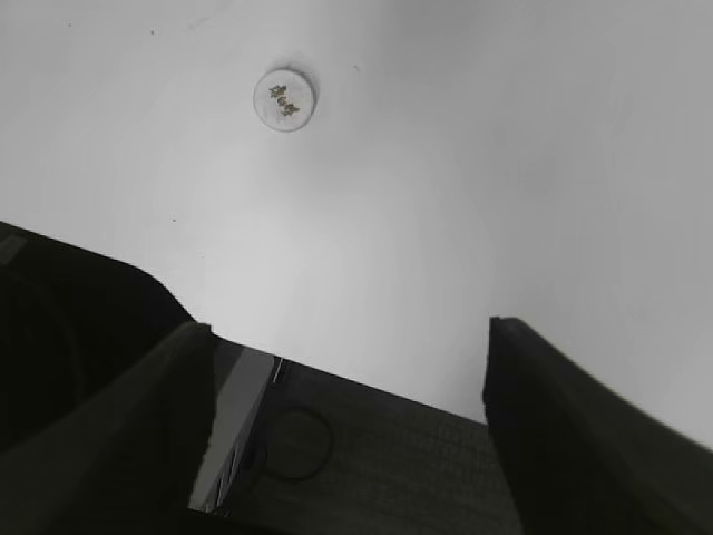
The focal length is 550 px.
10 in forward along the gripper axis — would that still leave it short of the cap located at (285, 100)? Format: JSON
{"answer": false}
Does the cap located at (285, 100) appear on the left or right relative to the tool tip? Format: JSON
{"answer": "left"}
